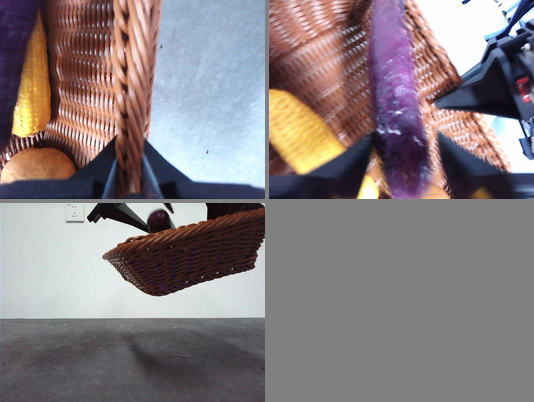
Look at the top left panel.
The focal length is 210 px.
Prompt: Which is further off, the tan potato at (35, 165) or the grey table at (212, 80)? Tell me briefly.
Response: Farther: the grey table

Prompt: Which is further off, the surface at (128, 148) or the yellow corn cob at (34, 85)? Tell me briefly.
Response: Farther: the yellow corn cob at (34, 85)

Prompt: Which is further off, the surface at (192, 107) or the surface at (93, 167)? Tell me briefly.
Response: Farther: the surface at (192, 107)

